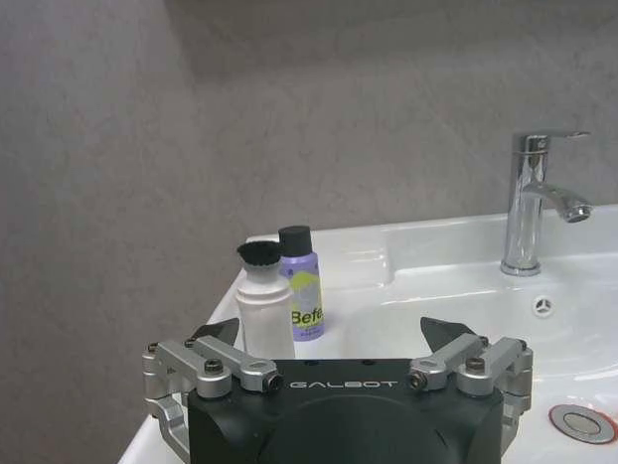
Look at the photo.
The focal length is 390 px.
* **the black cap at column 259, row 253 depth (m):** 0.27
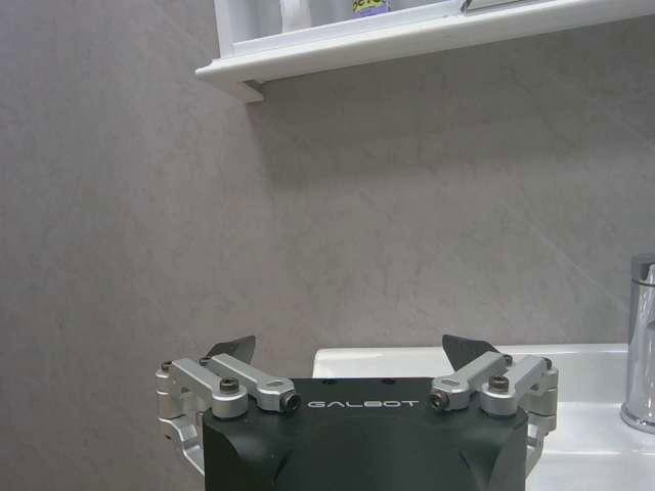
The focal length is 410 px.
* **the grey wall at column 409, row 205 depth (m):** 0.55
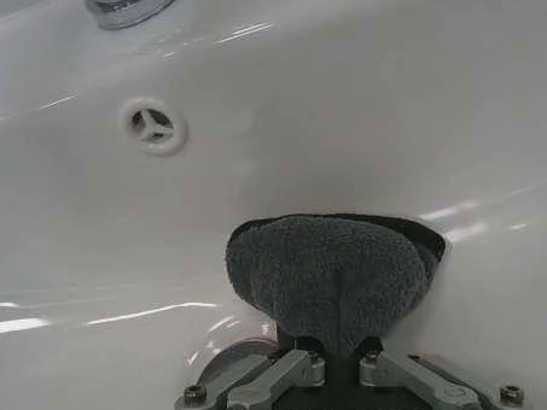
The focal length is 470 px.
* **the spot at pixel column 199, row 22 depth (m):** 0.19
